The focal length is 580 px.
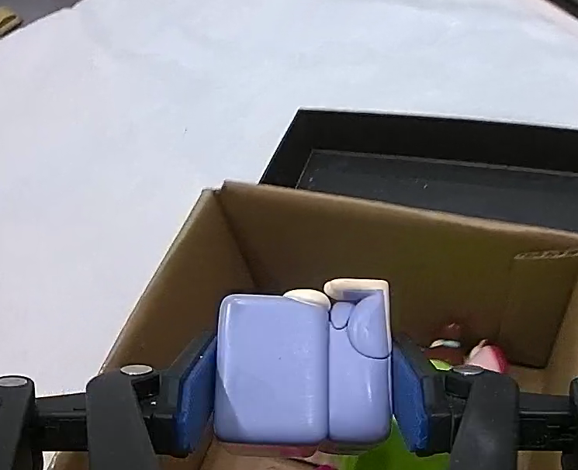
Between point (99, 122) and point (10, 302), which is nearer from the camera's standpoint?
point (10, 302)

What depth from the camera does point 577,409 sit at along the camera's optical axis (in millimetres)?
79

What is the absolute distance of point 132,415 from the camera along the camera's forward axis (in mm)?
81

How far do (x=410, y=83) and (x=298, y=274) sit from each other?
0.209 metres

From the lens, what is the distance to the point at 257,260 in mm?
249

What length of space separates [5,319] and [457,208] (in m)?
0.278

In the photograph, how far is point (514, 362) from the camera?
0.231m

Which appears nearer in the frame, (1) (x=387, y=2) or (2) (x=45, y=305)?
(2) (x=45, y=305)

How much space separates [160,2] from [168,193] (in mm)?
299

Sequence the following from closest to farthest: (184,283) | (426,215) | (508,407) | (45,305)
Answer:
(508,407)
(426,215)
(184,283)
(45,305)

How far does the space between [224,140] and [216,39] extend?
0.143 metres

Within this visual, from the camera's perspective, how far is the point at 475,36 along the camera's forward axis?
0.411m

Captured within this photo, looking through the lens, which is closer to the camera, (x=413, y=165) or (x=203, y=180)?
(x=413, y=165)

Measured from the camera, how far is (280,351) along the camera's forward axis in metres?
0.121

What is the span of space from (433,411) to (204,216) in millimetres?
143

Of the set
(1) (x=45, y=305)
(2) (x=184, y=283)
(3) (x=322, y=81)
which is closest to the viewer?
(2) (x=184, y=283)

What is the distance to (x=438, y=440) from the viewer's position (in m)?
0.092

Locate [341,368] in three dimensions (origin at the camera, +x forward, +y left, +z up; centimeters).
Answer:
(12.0, -1.1, -2.8)

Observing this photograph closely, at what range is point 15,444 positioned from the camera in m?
0.071

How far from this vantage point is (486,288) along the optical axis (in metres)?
0.204

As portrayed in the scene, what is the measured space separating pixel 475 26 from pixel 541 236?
30.0 centimetres

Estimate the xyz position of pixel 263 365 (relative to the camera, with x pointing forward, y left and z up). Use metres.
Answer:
(0.119, 0.005, -0.027)

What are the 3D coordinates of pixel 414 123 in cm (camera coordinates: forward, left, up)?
(31.9, -7.1, 6.3)
